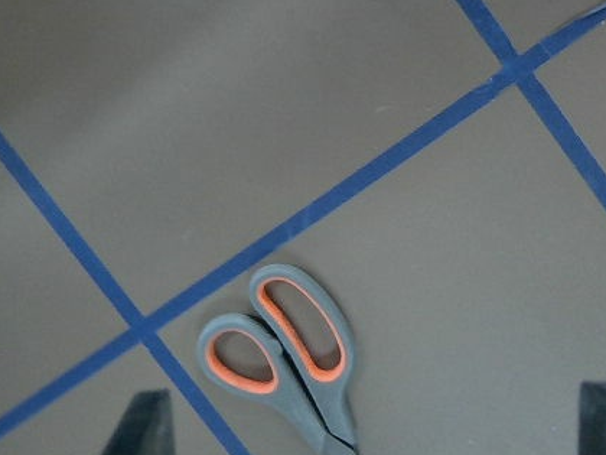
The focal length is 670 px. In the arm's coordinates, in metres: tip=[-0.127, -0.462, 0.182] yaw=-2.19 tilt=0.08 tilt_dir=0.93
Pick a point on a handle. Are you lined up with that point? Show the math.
Handle: pixel (326, 383)
Spot straight below the gripper: (376, 236)
Offset right in the image ≈ -0.027 m
Offset up in the image ≈ -0.076 m
Image right, in the arm's axes = (cos(yaw), sin(yaw)) = (cos(-2.19), sin(-2.19)) = (-0.580, -0.814)
Image up, in the arm's axes = (-sin(yaw), cos(yaw)) = (0.814, -0.580)
Move = offset right × image right + offset up × image up = -0.027 × (-0.580, -0.814) + (-0.076) × (0.814, -0.580) = (-0.046, 0.066) m
Goal = tip + move = (-0.127, -0.462) + (-0.046, 0.066) = (-0.173, -0.396) m
Distance to move = √((-0.046)² + 0.066²) = 0.080 m
Lined up (within 0.02 m)? 0.080 ≥ 0.02, so no
